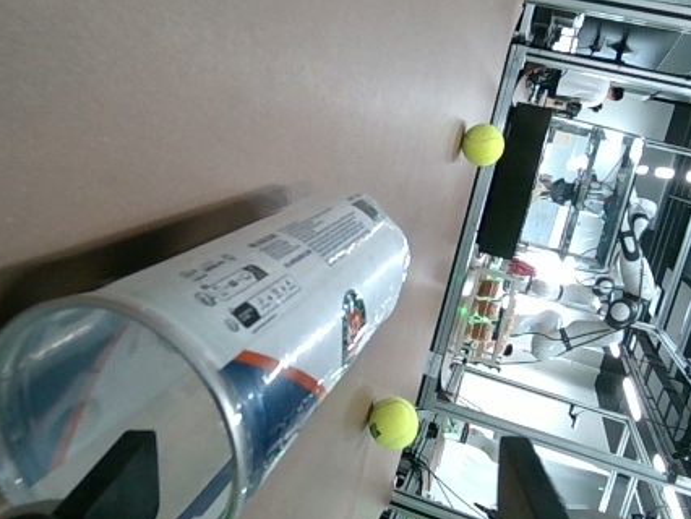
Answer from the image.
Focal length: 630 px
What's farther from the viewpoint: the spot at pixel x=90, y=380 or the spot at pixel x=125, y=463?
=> the spot at pixel x=90, y=380
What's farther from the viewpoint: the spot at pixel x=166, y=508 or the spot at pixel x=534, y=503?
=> the spot at pixel x=166, y=508
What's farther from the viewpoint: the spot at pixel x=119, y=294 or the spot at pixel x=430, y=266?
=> the spot at pixel x=430, y=266
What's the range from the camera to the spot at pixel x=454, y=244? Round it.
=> roughly 134 centimeters
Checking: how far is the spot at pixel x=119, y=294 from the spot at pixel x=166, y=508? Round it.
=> roughly 8 centimeters
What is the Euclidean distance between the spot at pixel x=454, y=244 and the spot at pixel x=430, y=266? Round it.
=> roughly 31 centimeters
